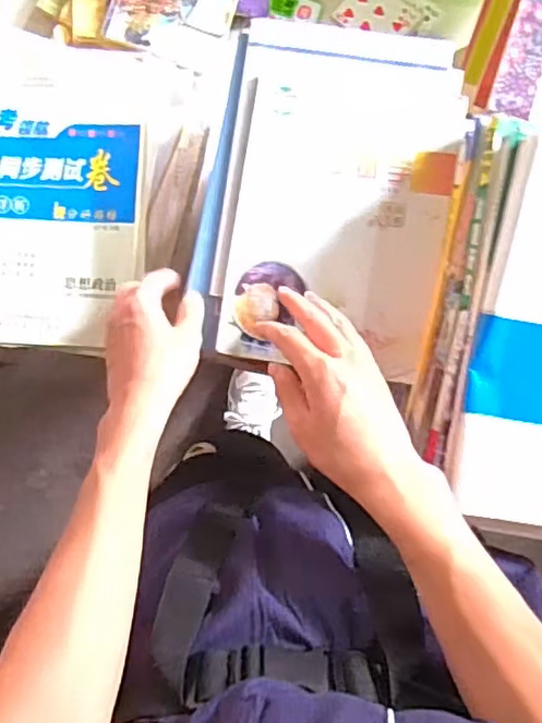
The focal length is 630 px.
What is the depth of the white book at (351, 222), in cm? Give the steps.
Edge pixels: (325, 24), (275, 360)
True size ~ 29.8 cm
Apparent size = sqrt((325 - 275)**2 + (360 - 24)**2) = 340 px
Depth = focal length * true size / apparent size = 630 * 29.8 / 340 = 55.2 cm
